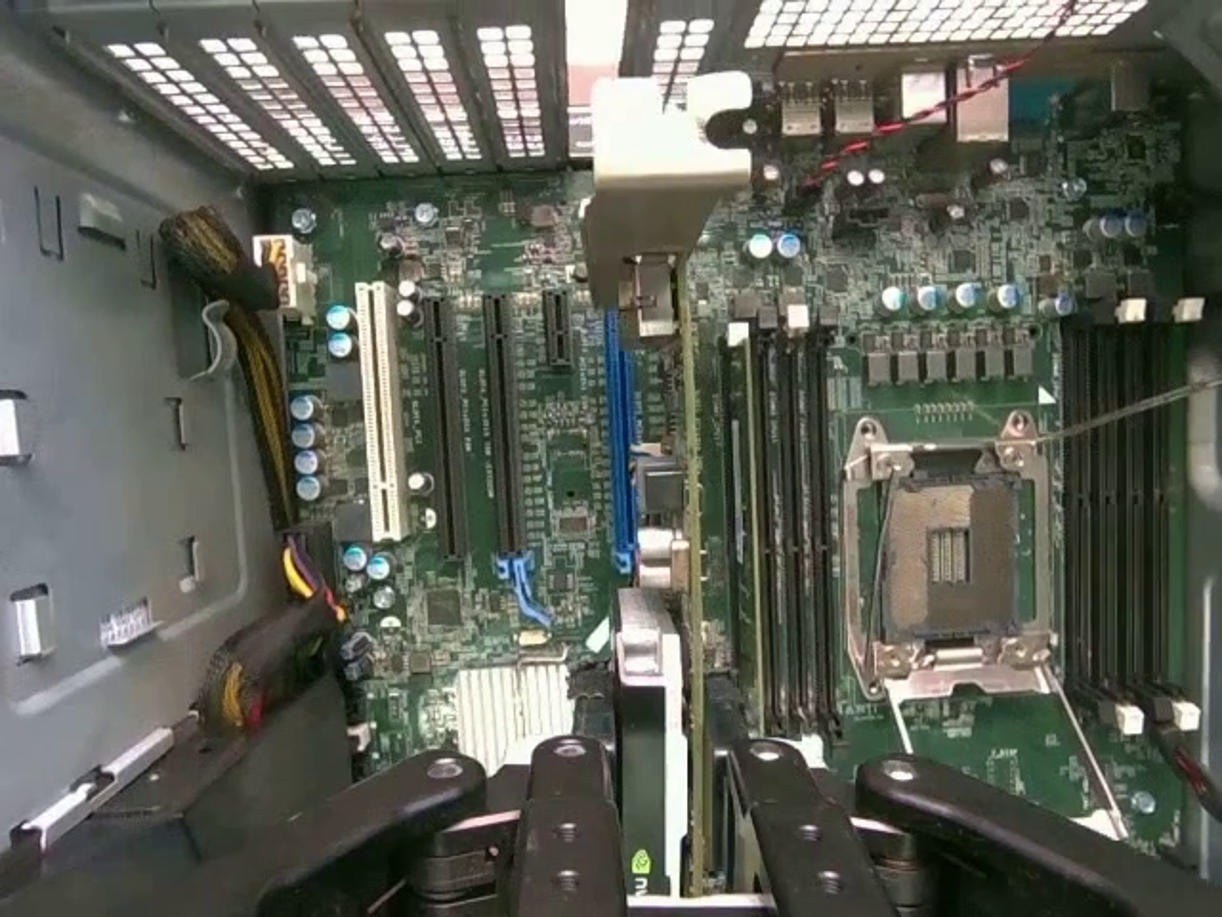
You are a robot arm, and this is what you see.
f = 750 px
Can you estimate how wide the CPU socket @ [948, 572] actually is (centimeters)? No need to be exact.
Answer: roughly 8 centimeters
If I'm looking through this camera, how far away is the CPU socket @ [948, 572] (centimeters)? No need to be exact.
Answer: roughly 27 centimeters
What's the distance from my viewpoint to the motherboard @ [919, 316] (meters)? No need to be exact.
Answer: roughly 0.27 meters
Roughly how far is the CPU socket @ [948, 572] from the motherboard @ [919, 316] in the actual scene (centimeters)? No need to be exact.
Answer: roughly 9 centimeters
